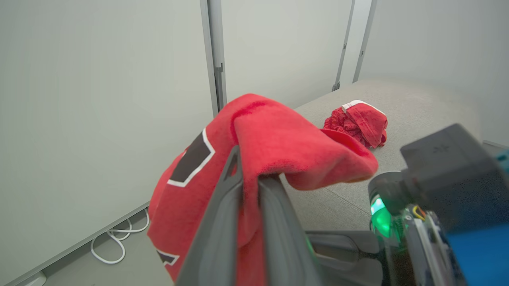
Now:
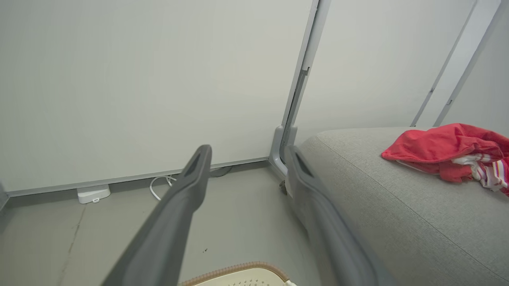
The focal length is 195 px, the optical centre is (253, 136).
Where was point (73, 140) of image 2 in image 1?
out of view
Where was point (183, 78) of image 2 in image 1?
[71, 126]
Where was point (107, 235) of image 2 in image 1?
out of view
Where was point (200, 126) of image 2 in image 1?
[120, 168]
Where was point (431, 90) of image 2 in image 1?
[344, 46]
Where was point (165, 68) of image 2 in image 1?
[40, 124]
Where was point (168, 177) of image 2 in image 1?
[109, 231]
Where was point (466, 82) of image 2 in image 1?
[371, 32]
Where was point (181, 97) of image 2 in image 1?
[79, 147]
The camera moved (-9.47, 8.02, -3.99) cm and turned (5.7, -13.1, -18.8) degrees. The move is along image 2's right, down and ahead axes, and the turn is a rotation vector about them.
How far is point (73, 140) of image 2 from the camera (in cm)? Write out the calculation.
In image 1: out of view, so can't triangulate
Depth by eye ≈ 54.1 cm
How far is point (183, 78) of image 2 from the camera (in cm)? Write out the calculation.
In image 1: (71, 126)
Lens distortion: too large to triangulate
Depth by eye ≈ 59.4 cm
